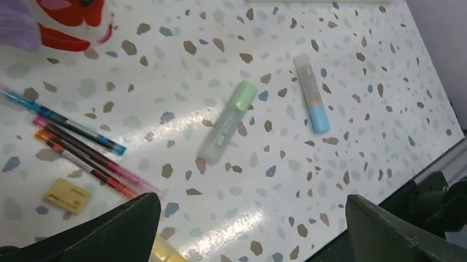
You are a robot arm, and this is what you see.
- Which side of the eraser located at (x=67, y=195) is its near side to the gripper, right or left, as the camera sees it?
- Right
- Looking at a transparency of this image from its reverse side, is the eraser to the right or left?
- Right
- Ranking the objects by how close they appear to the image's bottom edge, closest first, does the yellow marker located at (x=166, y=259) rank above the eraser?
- Yes
